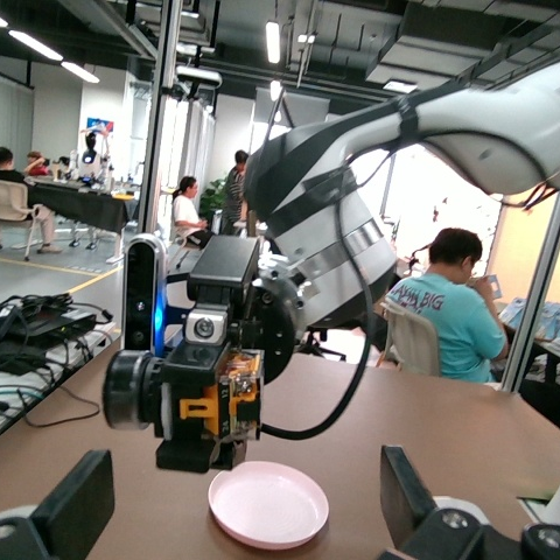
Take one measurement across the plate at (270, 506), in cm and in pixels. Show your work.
Real size ≈ 18.6 cm
Edge pixels: (208, 501), (328, 509)
Size in pixels = √((328 - 208)² + (509 - 501)²) = 120 px
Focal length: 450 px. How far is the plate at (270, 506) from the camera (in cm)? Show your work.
Distance from the camera = focal length · real size / size in pixels = 450 · 18.6 / 120 = 69.8 cm
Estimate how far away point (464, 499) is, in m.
0.822
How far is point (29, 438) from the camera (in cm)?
78.8
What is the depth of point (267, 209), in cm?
39.3
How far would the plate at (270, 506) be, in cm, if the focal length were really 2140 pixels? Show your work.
Distance from the camera = focal length · real size / size in pixels = 2140 · 18.6 / 120 = 331.7 cm
